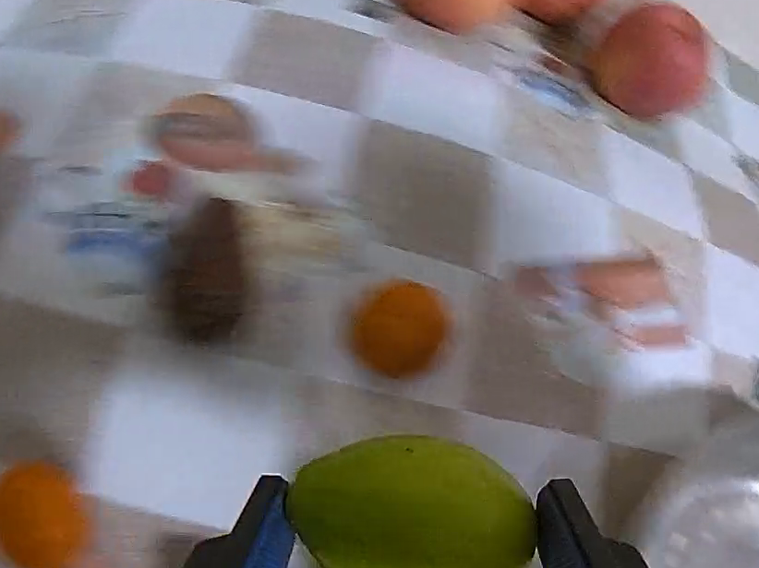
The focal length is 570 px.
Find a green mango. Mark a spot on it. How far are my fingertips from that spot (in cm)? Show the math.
Where the fingertips would meet: at (407, 486), depth ≈ 13.1 cm
Green mango: at (422, 526), depth ≈ 10.1 cm
Ahead = object depth - fingertip depth = 10.1 - 13.1 = -3.0 cm
Right of the fingertips ≈ 0.3 cm
Down from the fingertips ≈ 0.0 cm
Straight-line distance = sqrt(ahead^2 + right^2 + down^2) = sqrt((-3.0)^2 + 0.3^2 + 0.0^2) = 3.0 cm
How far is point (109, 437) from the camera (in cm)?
17.7
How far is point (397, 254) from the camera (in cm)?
23.3
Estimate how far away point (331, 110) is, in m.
0.245
